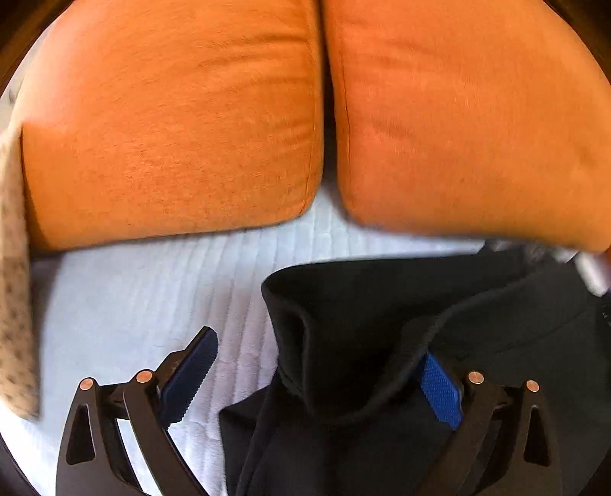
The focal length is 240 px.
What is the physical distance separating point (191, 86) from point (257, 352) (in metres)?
0.210

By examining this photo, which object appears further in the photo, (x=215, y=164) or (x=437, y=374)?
(x=215, y=164)

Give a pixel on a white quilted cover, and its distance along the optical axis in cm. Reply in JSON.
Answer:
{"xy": [153, 298], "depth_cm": 18.9}

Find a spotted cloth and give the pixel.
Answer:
[15, 286]

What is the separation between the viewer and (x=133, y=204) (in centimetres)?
19.0

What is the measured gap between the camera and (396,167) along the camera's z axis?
0.174m

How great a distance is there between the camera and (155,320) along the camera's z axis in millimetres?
176

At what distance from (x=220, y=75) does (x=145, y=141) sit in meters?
0.088

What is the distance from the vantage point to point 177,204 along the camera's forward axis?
7.86 inches

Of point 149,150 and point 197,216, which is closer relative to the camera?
point 149,150

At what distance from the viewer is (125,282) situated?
20.0 centimetres

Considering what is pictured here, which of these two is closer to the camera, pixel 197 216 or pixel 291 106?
pixel 291 106

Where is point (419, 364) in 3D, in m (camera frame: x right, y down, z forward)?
(0.051, 0.049, 0.088)

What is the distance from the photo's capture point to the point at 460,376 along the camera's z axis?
0.201 feet

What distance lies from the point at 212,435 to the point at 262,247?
0.553 feet

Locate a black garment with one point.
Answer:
(382,324)

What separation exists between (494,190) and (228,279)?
258 mm

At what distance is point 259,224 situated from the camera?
225 mm

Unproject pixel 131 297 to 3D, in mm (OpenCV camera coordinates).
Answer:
(-185, 43, 191)

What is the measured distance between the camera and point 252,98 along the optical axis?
14.4 centimetres
